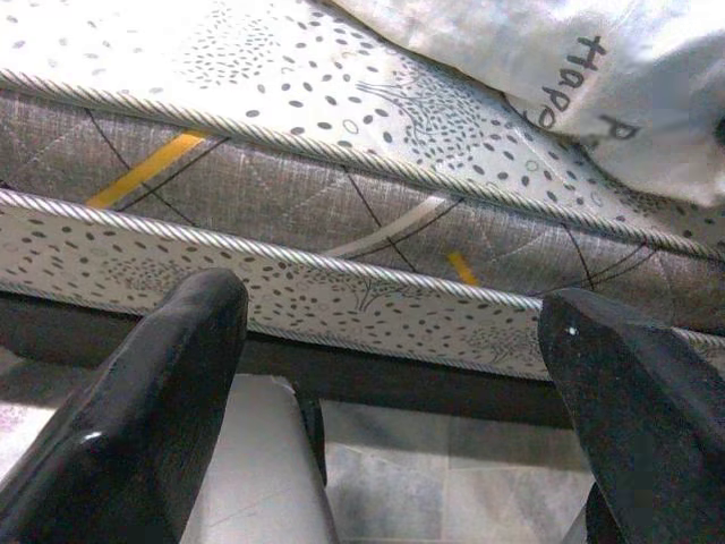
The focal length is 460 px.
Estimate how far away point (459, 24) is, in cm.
27.8
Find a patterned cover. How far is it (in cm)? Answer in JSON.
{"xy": [315, 79], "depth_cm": 27.9}
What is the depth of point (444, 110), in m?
0.296
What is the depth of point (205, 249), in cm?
29.1
